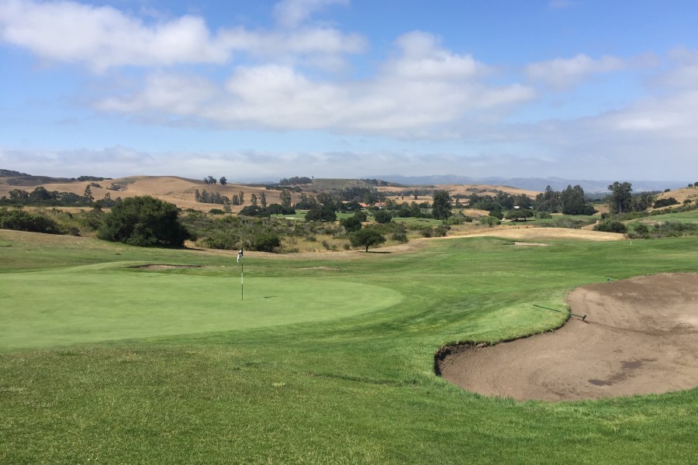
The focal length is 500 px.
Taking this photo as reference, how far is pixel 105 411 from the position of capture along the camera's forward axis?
25.1 ft

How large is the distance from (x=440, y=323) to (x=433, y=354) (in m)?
6.00

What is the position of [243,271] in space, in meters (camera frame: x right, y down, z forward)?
(-7.58, 2.82, 35.81)

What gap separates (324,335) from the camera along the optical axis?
17.0 m

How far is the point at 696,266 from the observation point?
102 feet

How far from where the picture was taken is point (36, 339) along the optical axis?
47.9 ft

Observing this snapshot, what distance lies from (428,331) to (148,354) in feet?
32.1

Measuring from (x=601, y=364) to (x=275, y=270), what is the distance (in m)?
27.2

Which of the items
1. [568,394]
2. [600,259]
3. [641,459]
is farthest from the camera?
[600,259]

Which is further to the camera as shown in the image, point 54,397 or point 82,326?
point 82,326

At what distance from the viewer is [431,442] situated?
768 cm

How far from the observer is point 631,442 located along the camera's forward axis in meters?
7.99

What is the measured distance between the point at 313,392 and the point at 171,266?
2936 cm

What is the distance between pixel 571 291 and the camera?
69.7 ft

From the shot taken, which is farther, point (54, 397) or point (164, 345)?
point (164, 345)

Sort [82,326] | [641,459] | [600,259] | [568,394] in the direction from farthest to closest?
[600,259] → [82,326] → [568,394] → [641,459]

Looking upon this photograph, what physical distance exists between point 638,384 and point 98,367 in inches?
495

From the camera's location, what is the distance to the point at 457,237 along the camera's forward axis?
72.7 metres

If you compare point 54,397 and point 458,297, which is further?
point 458,297

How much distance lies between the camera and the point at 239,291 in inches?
996

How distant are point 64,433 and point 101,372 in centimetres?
340

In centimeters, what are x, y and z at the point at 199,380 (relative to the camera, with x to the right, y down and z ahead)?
(-295, 292, 980)

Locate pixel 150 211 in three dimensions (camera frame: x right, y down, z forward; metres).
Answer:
(-22.29, -2.39, 55.66)
